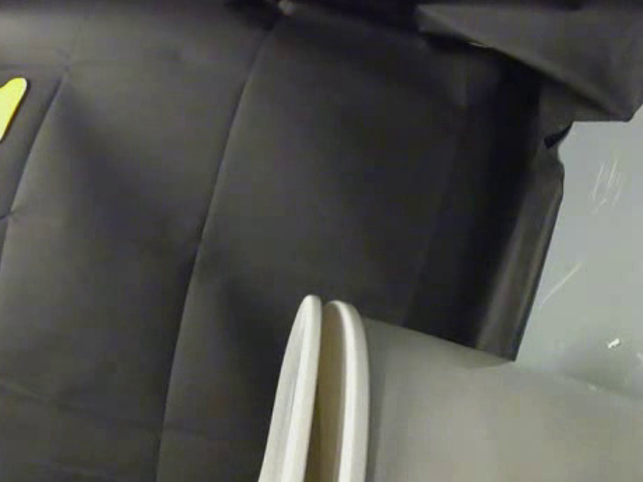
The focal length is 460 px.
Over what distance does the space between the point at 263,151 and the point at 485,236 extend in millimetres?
388

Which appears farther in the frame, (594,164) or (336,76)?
(336,76)

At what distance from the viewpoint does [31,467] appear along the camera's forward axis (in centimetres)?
61.8

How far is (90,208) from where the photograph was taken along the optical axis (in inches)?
26.75

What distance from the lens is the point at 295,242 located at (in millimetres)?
699

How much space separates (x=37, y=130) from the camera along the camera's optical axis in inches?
26.91

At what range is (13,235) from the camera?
2.179 ft

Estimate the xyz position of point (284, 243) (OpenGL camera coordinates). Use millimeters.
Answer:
(-56, -3, -698)

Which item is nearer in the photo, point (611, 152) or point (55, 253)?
point (611, 152)

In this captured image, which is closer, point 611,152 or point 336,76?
point 611,152

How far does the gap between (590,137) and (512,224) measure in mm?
232

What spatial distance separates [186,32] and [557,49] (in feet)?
2.00

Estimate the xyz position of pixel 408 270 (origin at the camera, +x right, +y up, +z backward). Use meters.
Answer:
(0.136, -0.050, -0.711)

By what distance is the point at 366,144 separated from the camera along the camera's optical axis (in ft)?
2.38

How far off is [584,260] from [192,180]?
1.968ft

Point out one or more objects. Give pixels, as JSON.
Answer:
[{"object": "white toilet lid", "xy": [294, 451]}]

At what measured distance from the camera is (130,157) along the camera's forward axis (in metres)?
0.69

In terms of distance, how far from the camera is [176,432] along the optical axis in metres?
0.65
